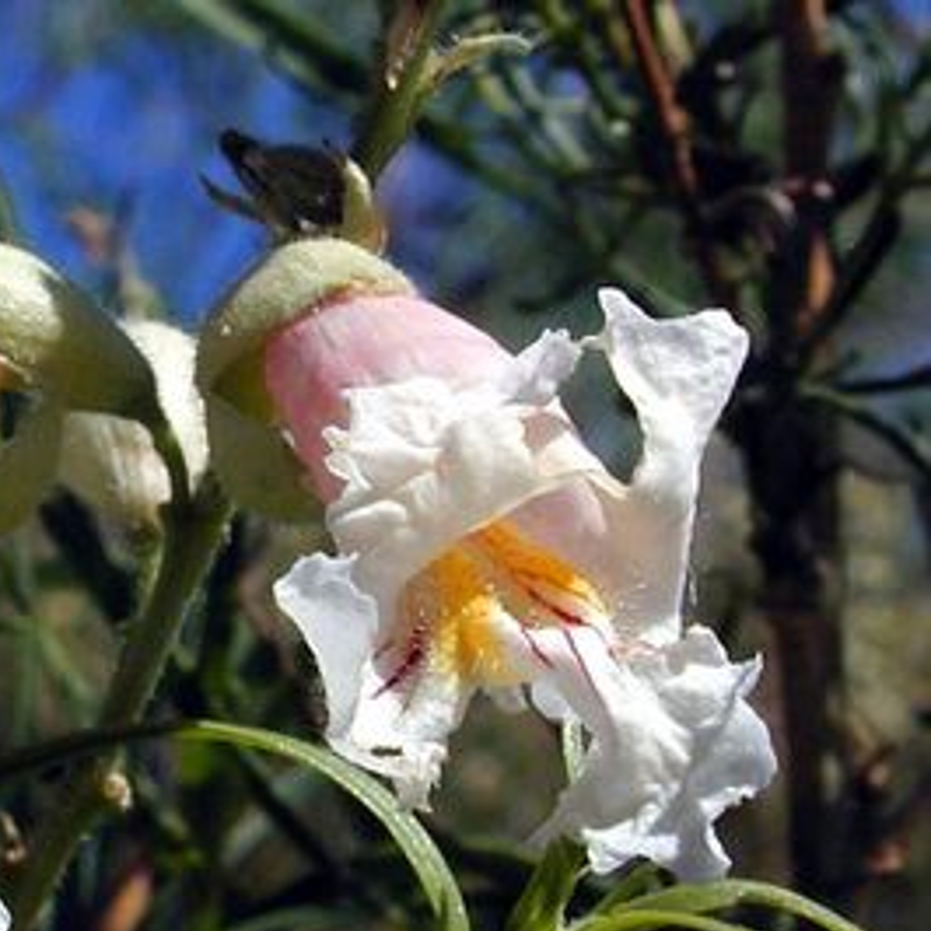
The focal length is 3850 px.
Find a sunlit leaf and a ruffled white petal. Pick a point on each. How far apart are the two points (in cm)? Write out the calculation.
Sunlit leaf: at (390, 824), depth ≈ 17.2 cm
Ruffled white petal: at (670, 453), depth ≈ 17.0 cm
Gap in the image plane ≈ 2.0 cm
Depth gap = 17.2 − 17.0 = 0.2 cm
Distance = √(gap in the image plane² + depth gap²) = √(2.0² + 0.2²) = 2.0 cm
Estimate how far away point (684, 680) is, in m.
0.168
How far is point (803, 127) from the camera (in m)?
0.233
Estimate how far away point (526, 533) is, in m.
0.175
